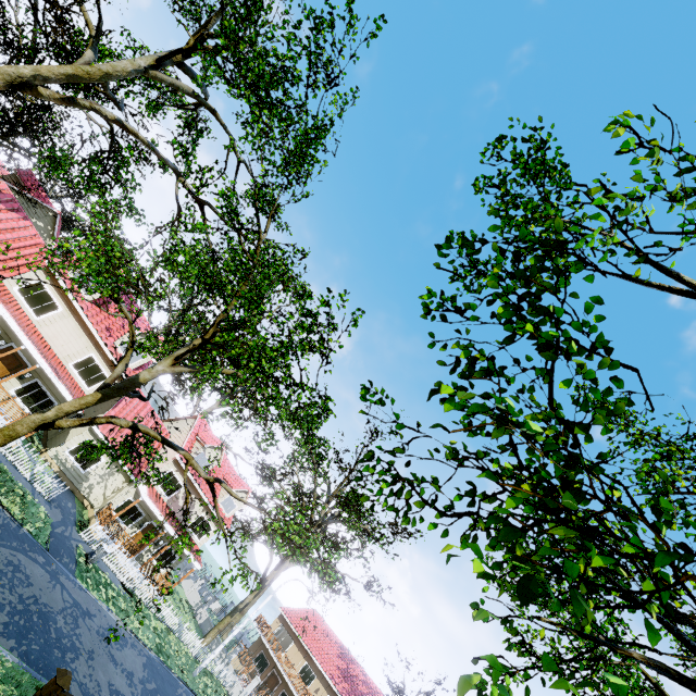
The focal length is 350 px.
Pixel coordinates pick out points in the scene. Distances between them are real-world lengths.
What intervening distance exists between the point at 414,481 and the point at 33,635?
1589cm

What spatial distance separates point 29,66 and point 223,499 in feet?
97.1

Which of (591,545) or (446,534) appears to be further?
(446,534)

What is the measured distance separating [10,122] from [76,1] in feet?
36.8

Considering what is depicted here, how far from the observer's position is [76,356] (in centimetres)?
2159

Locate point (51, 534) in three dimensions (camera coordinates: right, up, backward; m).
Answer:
(-14.58, -9.18, -17.12)

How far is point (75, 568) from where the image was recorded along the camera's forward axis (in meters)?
17.4

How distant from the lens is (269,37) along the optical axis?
1702cm

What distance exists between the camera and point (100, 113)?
63.1 feet

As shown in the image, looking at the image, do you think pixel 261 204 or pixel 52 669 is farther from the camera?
pixel 52 669

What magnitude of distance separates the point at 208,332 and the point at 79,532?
18.5 meters

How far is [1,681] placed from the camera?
9.27 meters

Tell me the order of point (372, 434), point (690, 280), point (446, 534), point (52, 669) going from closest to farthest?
point (446, 534) < point (690, 280) < point (52, 669) < point (372, 434)

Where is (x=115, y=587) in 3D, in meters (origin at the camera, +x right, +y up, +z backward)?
(-13.35, -13.79, -20.02)

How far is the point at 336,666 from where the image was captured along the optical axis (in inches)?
1468

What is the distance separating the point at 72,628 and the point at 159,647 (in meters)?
9.67

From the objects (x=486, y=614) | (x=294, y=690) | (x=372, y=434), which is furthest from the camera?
(x=372, y=434)

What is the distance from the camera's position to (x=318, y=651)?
38.0m

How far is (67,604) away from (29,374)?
12.6 metres

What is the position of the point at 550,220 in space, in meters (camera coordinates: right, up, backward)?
(5.50, 3.46, -9.43)

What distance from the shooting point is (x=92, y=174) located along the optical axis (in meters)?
24.2

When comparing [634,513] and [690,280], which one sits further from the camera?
[690,280]

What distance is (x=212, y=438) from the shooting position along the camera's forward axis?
2922 centimetres
